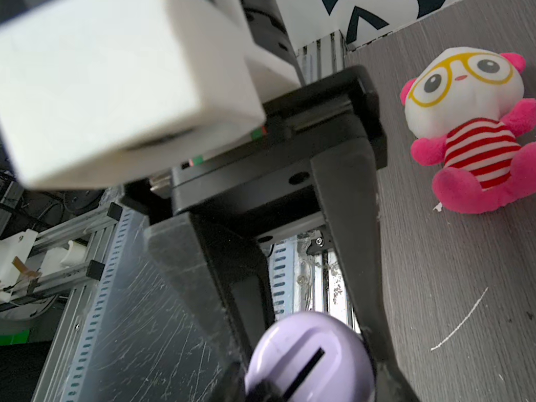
Do you know how far the fingertips are from the flashlight? Use a full sentence.
=> The gap from the gripper tips to the flashlight is around 0.004 m.
